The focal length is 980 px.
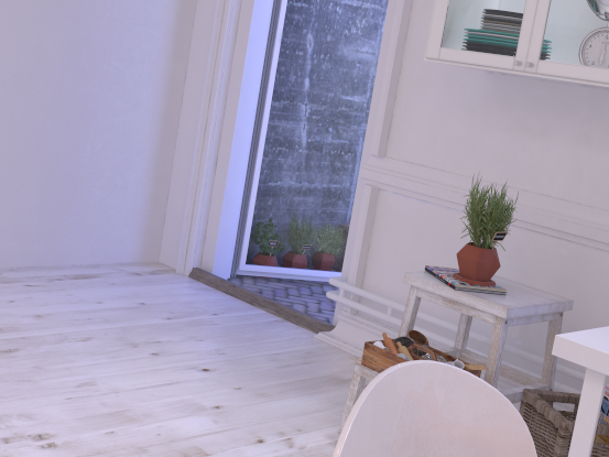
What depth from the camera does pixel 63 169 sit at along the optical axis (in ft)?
15.0

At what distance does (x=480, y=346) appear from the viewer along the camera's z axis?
378cm

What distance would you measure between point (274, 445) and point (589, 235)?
1311mm

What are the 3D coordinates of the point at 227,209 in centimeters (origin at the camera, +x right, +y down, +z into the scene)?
(-39, -9, 489)

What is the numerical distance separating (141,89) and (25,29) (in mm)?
717

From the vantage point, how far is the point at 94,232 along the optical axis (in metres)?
4.80

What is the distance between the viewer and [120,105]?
15.5ft

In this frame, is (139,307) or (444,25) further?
(139,307)

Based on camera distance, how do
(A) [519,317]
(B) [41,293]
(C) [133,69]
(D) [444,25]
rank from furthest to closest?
1. (C) [133,69]
2. (B) [41,293]
3. (D) [444,25]
4. (A) [519,317]

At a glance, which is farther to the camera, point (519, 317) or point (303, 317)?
point (303, 317)

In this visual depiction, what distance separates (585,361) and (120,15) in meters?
3.01

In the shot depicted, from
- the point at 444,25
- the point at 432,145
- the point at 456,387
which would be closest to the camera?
the point at 456,387

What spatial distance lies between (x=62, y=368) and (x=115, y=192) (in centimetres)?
161

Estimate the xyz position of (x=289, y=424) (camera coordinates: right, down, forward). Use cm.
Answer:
(-5, 64, 324)

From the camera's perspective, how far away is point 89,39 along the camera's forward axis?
4505 mm

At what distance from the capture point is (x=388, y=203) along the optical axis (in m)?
4.07

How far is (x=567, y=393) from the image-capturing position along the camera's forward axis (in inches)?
126

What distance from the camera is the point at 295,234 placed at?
5137 mm

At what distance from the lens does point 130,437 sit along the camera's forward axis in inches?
114

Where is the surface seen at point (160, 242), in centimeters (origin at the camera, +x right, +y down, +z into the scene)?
(-76, 8, 512)

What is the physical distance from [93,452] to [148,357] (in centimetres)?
88

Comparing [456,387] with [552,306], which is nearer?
[456,387]

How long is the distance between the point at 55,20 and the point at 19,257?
44.0 inches
